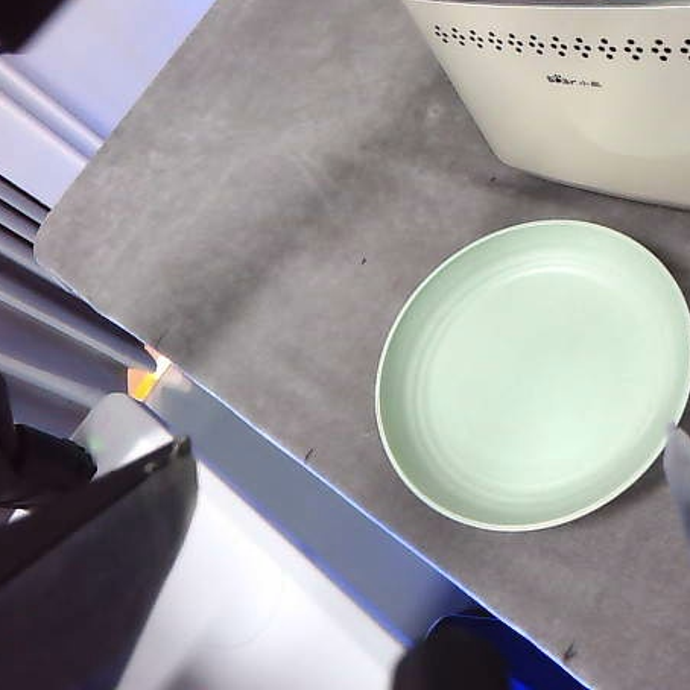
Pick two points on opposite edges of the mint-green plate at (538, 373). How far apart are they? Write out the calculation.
True size ≈ 19.6 cm
Edge pixels: (452, 518), (616, 231)
Size in pixels = sqrt((616 - 452)^2 + (518 - 231)^2) = 331 px
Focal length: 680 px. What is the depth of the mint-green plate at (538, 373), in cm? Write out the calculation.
Depth = focal length * true size / size in pixels = 680 * 19.6 / 331 = 40.3 cm
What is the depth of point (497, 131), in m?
0.45
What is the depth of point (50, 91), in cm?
134.3
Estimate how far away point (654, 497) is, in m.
0.36
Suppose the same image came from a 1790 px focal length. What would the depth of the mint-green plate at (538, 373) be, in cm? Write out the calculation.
Depth = focal length * true size / size in pixels = 1790 * 19.6 / 331 = 106.0 cm
